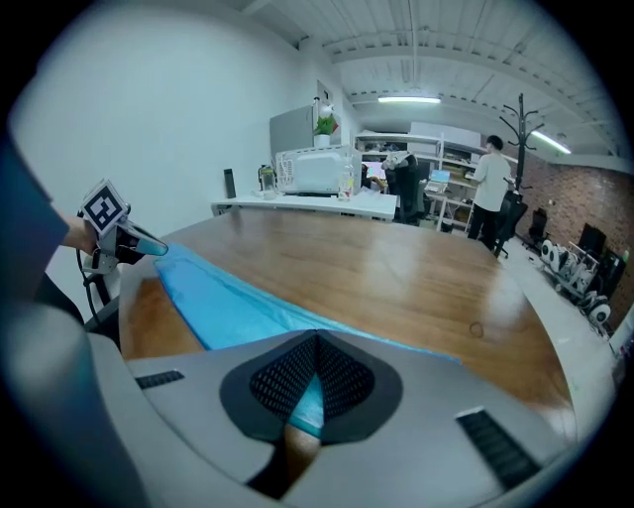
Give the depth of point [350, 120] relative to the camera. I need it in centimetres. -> Its depth is about 265.6cm.
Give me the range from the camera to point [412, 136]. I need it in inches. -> I'd say 90.1in.
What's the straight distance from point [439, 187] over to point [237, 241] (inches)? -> 111.0in
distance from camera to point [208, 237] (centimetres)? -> 36.9cm or so.
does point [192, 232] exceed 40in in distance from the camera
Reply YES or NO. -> NO
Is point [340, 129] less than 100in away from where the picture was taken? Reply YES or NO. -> YES
